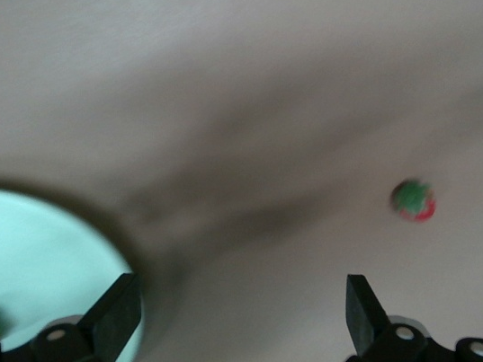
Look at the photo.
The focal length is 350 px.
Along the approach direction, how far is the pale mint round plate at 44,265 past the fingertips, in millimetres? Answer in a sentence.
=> Counting only the direction the gripper points, the pale mint round plate at 44,265 is ahead of the jaw tips by 73 mm.
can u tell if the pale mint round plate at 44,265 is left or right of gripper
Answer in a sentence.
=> With respect to the fingers, the pale mint round plate at 44,265 is located on the left.
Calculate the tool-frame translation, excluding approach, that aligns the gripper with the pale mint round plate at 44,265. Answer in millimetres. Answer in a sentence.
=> The in-plane displacement from the gripper axis to the pale mint round plate at 44,265 amounts to 143 mm to the left and 24 mm down.
